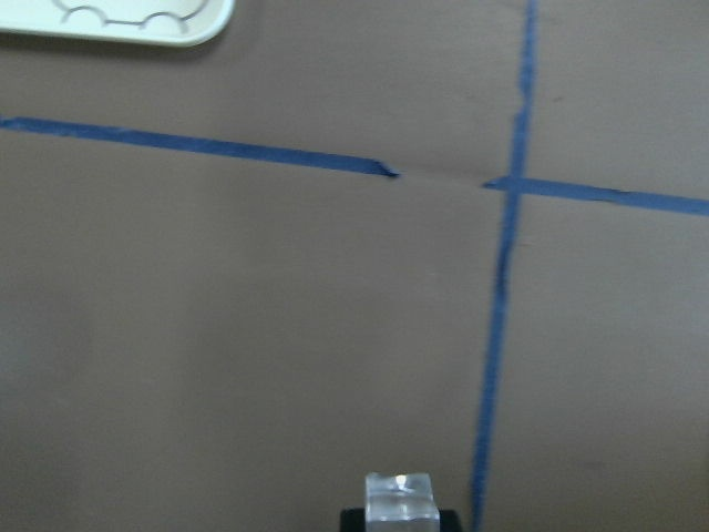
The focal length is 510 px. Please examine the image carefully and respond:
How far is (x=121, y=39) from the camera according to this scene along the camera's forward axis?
0.326 meters

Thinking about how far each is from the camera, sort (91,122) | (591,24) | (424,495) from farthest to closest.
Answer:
(91,122) > (591,24) > (424,495)

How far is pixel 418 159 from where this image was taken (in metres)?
0.323

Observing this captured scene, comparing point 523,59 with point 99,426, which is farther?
point 99,426

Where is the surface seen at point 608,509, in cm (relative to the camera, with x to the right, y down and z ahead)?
(15.6, 15.1, 31.5)

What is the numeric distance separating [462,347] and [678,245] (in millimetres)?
145

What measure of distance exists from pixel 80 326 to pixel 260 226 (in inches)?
5.46

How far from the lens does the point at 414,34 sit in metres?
0.323

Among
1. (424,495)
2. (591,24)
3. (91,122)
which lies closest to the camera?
(424,495)

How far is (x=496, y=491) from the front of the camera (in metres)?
0.320

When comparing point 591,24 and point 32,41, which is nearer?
point 591,24

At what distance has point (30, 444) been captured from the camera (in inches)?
13.49

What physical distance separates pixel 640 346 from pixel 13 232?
0.412m

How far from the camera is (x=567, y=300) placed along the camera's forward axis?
0.317 m

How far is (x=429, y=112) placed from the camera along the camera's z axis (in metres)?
0.323

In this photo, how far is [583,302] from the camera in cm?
31.6

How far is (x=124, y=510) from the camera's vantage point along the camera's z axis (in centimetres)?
33.8

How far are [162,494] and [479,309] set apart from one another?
240mm

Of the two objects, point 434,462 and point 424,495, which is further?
point 434,462

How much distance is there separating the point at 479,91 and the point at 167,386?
0.275 m

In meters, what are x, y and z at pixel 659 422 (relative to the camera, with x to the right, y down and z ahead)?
(0.186, 0.097, 0.313)

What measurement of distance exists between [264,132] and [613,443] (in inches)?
11.54

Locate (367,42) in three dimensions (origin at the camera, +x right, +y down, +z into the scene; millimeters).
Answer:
(7, -141, 326)
